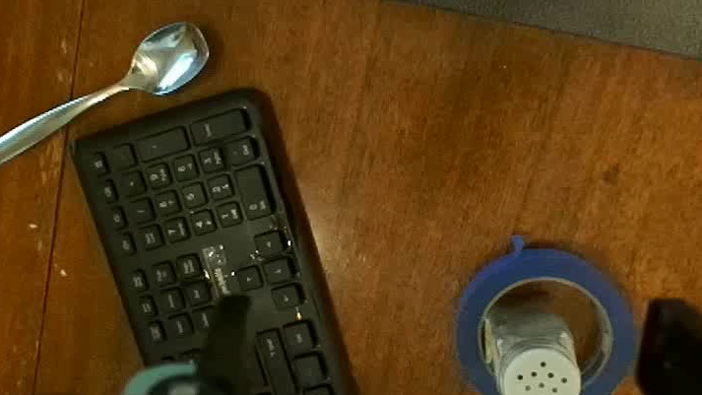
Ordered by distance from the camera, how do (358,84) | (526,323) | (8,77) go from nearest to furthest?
(526,323) → (358,84) → (8,77)

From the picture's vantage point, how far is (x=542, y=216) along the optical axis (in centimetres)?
46.8

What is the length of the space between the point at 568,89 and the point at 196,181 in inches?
9.56

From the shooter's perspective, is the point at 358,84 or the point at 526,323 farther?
the point at 358,84

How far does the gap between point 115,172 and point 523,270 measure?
0.902 ft

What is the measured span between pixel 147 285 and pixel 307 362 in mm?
123

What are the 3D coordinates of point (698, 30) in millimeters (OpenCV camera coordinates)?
(529, -254, 1159)

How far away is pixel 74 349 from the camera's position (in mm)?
527

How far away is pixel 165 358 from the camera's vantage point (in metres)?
0.50

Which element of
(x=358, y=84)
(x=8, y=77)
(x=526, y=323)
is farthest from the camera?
(x=8, y=77)

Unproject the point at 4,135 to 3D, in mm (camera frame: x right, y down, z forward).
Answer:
(-248, -44, 507)

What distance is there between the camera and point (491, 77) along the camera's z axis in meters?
0.46

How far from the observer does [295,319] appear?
48.0 cm

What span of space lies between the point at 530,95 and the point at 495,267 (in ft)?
0.36

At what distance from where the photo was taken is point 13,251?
0.52 metres

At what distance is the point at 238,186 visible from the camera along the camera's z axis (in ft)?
1.55

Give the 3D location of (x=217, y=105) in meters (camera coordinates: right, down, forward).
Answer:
(-0.088, -0.059, 0.471)

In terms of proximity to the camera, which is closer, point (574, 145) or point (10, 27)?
point (574, 145)

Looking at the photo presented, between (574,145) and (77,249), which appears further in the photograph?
(77,249)

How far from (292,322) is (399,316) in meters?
0.07

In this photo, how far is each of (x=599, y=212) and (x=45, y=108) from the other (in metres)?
0.38

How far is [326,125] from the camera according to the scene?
47.9cm

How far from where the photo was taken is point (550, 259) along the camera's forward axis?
0.46 m
